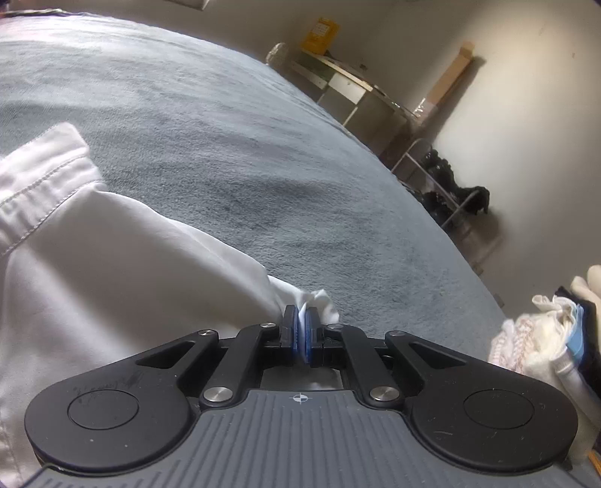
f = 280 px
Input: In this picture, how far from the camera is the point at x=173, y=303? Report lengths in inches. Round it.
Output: 4 inches
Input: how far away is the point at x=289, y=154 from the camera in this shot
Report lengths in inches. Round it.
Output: 14 inches
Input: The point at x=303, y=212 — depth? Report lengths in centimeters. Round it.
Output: 27 centimeters
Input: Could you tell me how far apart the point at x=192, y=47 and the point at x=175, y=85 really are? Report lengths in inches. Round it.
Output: 18 inches
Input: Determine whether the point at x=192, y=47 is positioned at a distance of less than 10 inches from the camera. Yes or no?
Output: No
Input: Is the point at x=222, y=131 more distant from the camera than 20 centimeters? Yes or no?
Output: Yes
